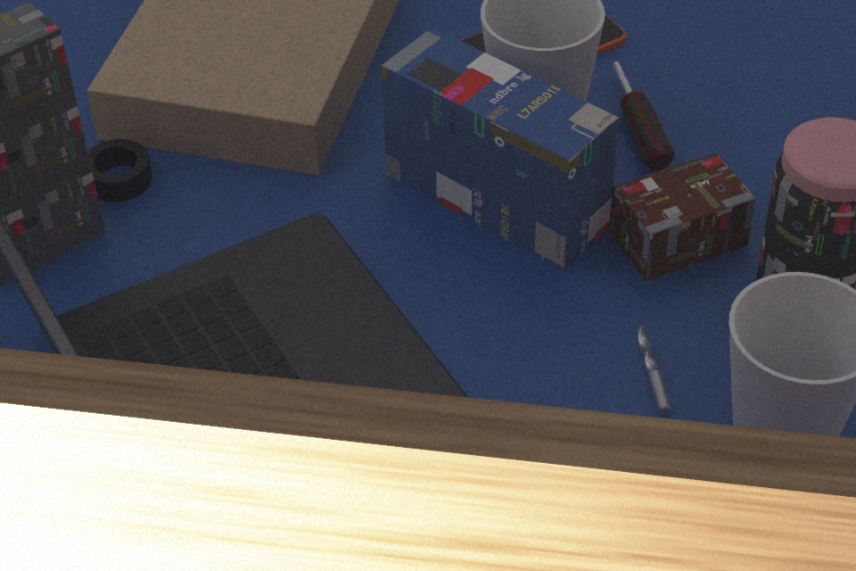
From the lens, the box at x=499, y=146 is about one hundred thirteen centimetres away.
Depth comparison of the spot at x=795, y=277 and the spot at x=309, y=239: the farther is the spot at x=309, y=239.
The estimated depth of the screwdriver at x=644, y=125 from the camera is one hundred twenty-four centimetres.
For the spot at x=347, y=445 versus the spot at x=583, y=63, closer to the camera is the spot at x=347, y=445.
